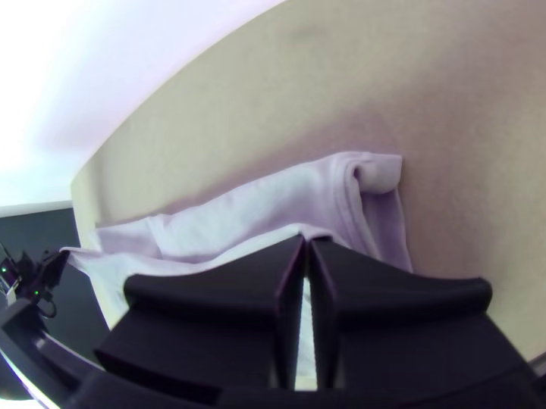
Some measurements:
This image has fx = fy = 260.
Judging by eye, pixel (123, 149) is 13.6 in from the camera.
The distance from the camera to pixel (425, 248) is 5.4 in.
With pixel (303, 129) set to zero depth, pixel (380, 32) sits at -1.7 in.
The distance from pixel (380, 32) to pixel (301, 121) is 3.2 in.
